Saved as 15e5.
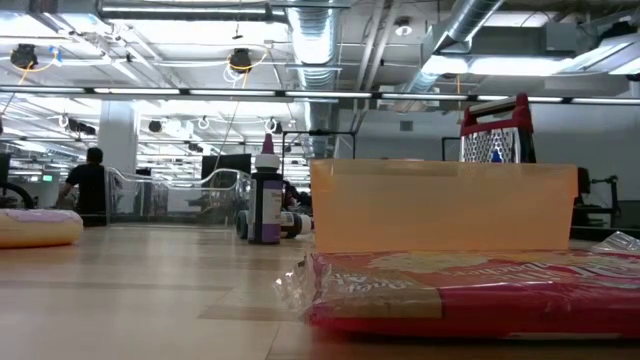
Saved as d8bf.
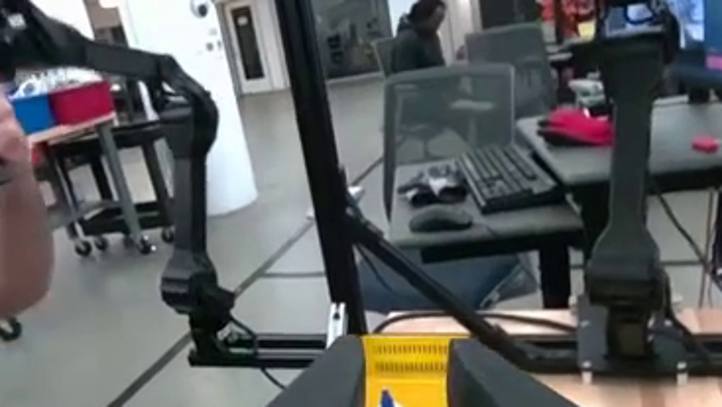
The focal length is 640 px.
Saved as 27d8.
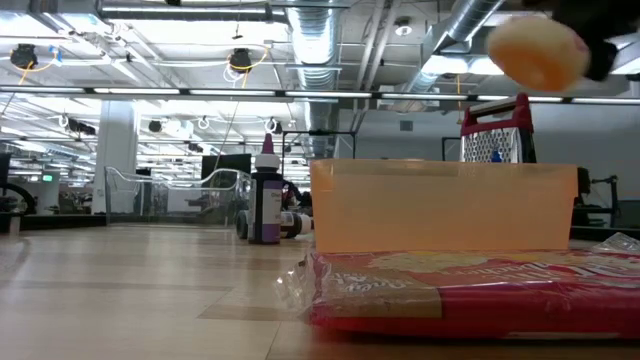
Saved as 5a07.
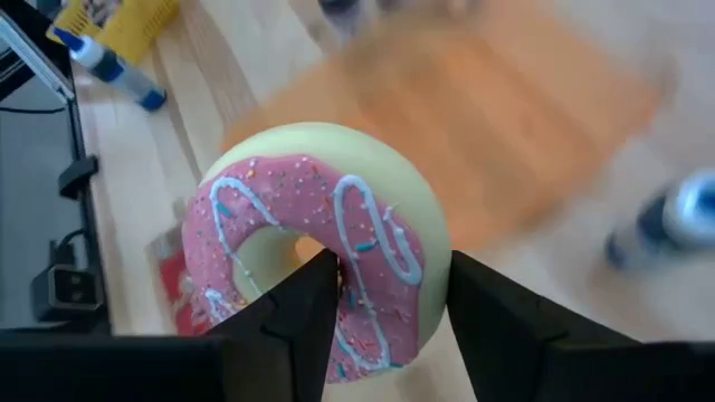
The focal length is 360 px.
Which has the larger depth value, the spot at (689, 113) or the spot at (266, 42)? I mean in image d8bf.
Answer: The spot at (266, 42)
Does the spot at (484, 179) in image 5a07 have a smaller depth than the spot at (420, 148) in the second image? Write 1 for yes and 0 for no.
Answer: 1
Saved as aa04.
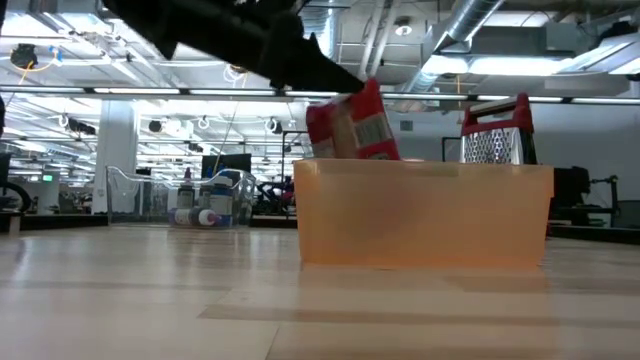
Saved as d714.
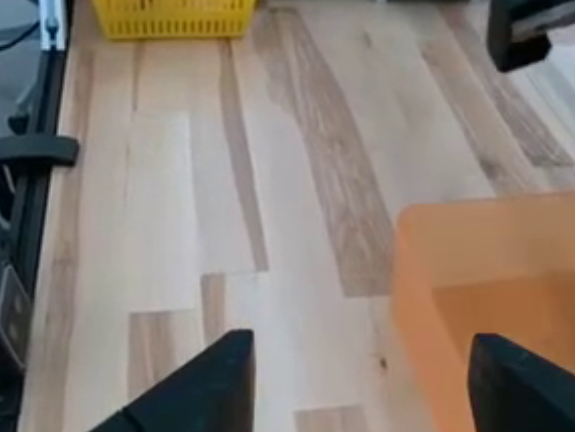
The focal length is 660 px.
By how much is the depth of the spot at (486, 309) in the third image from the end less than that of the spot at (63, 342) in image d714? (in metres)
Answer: 0.29 m
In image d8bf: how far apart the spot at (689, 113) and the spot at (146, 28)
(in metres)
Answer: 3.37 m
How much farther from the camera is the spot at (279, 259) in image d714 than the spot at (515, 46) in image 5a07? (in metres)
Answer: 0.11 m
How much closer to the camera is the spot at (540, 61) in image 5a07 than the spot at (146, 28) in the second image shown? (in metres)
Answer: 3.69 m
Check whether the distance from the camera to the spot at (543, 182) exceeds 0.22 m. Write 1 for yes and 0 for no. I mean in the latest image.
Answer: 1
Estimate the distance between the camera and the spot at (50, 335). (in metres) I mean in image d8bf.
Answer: 3.27 m
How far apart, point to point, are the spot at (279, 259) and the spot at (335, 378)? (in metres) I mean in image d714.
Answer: 0.09 m
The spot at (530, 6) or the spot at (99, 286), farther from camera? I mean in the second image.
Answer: The spot at (530, 6)
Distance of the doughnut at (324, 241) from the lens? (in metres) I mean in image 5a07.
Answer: 0.09 m
